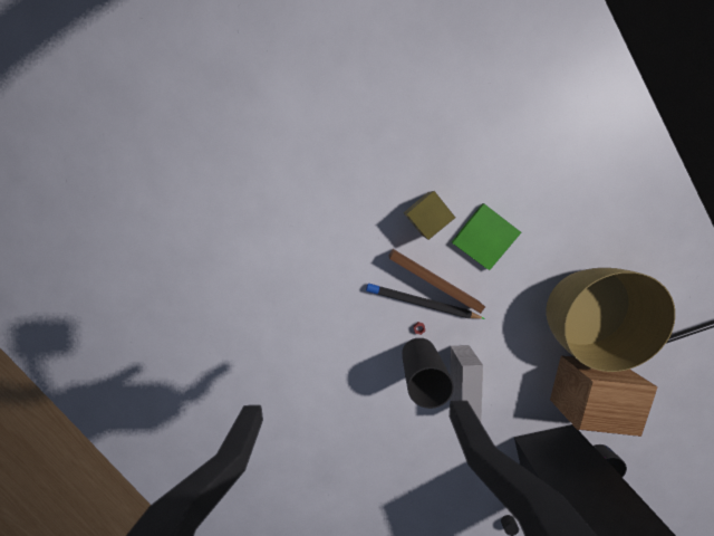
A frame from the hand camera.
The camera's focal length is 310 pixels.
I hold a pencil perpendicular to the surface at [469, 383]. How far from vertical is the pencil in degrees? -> 0
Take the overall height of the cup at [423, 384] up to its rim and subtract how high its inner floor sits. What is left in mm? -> 69
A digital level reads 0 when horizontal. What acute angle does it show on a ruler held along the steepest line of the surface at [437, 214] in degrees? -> 0
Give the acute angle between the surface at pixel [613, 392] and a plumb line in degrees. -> 90
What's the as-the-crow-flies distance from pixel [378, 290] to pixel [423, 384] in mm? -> 116
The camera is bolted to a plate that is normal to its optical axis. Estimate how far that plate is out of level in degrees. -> 12
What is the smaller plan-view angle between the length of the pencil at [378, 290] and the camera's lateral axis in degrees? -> 15
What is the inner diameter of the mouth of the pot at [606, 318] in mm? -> 104
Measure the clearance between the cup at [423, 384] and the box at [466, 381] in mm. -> 15
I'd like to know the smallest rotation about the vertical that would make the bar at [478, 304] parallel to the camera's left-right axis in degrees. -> 31
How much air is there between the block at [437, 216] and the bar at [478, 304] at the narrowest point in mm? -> 29
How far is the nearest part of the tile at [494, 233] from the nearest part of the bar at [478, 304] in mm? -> 35
